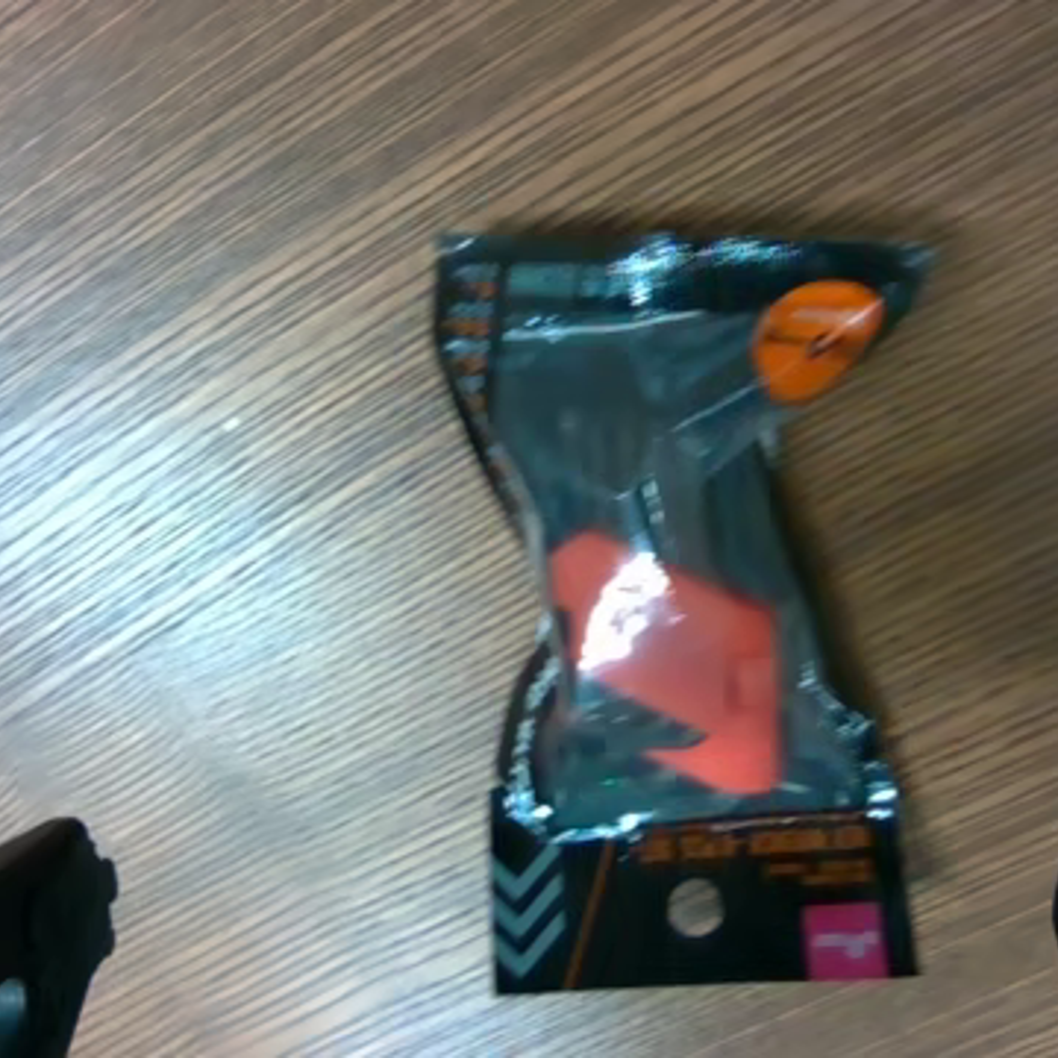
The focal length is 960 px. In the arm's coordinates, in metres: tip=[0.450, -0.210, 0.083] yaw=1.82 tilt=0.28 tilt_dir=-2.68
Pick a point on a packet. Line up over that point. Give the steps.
Packet: pixel (695, 821)
Spot straight below the gripper: (603, 652)
Offset right in the image ≈ 0.018 m
Offset up in the image ≈ -0.039 m
Image right, in the arm's axes = (cos(yaw), sin(yaw)) = (cos(1.82), sin(1.82)) = (-0.247, 0.969)
Image up, in the arm's axes = (-sin(yaw), cos(yaw)) = (-0.969, -0.247)
Move = offset right × image right + offset up × image up = 0.018 × (-0.247, 0.969) + (-0.039) × (-0.969, -0.247) = (0.033, 0.027) m
New position = tip + move = (0.450, -0.210) + (0.033, 0.027) = (0.483, -0.183) m
Distance to move = √(0.033² + 0.027²) = 0.043 m
Already lined up (within 0.02 m)? 0.043 ≥ 0.02, so no
